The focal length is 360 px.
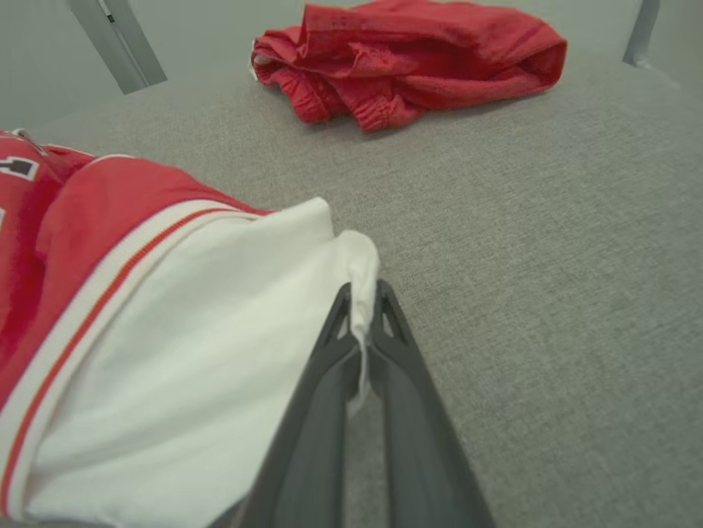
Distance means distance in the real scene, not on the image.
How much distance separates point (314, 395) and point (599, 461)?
0.092 m

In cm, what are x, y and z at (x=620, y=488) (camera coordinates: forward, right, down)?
(9.8, 7.5, 6.3)

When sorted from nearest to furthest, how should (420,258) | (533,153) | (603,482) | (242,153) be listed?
(603,482), (420,258), (533,153), (242,153)

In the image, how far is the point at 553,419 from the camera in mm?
110

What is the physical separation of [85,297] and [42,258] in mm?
49

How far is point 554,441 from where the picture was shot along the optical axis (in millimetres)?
106

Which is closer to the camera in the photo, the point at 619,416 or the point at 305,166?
the point at 619,416

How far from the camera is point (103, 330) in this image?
0.105 metres

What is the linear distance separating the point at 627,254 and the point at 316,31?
163 millimetres

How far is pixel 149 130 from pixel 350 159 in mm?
156

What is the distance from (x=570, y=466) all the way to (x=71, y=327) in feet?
0.499

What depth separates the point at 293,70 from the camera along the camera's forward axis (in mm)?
205

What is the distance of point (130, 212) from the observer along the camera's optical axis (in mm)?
124

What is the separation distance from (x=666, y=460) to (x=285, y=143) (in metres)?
0.213

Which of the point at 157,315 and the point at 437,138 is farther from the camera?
the point at 437,138

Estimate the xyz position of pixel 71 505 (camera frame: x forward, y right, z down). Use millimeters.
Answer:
(95, -77, 66)

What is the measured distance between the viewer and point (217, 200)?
139 mm

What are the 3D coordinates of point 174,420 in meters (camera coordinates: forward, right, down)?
(0.102, -0.050, 0.045)

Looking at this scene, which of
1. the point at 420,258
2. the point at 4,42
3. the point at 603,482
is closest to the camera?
the point at 603,482

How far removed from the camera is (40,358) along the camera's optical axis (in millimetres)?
104

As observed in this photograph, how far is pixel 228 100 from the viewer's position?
261mm

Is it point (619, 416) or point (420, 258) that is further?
point (420, 258)

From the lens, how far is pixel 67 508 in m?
0.095
